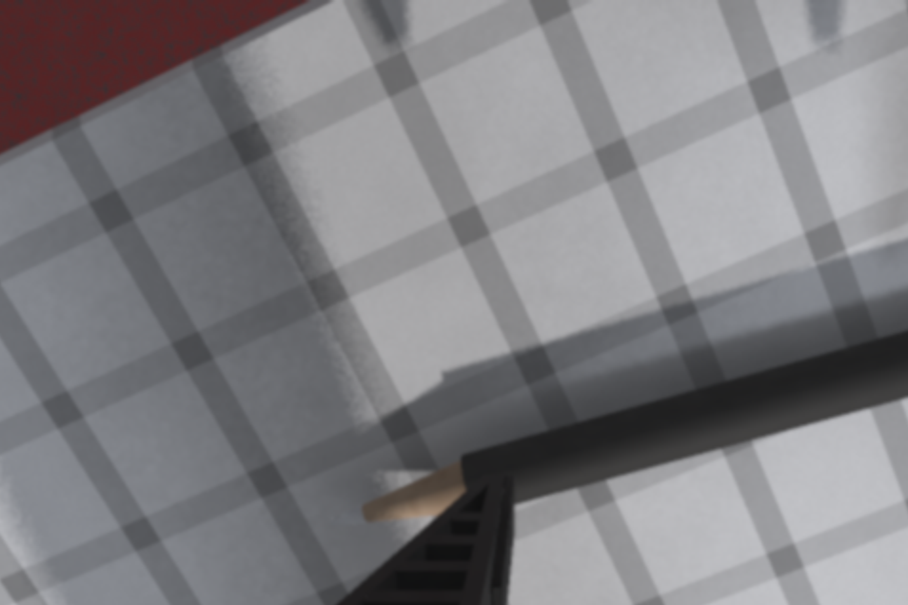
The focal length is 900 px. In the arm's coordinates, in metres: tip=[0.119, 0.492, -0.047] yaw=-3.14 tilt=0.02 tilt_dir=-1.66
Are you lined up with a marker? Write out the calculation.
Marker: pixel (758, 404)
Going straight down, the gripper lands at: (710, 426)
Offset right in the picture ≈ 0.008 m
Offset up in the picture ≈ 0.004 m
Picture right, in the arm's axes = (cos(yaw), sin(yaw)) = (cos(-3.14), sin(-3.14)) = (-1.000, -0.002)
Picture up, in the arm's axes = (-sin(yaw), cos(yaw)) = (0.002, -1.000)
Move = offset right × picture right + offset up × picture up = 0.008 × (-1.000, -0.002) + 0.004 × (0.002, -1.000) = (-0.008, -0.004) m
Target = tip + move = (0.119, 0.492) + (-0.008, -0.004) = (0.111, 0.488) m
Distance to move = √((-0.008)² + (-0.004)²) = 0.009 m
Lined up (within 0.02 m)? 0.009 < 0.02, so yes
